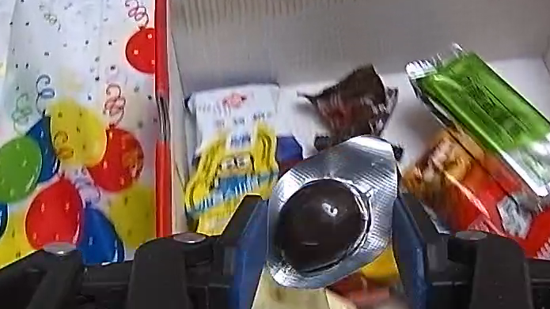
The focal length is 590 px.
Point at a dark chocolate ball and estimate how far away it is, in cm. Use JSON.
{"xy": [320, 220], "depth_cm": 14.3}
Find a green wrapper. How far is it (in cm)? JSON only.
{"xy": [487, 114], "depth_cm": 34.8}
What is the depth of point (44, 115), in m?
0.379
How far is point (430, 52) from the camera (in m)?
0.420
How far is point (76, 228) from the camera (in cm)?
33.0
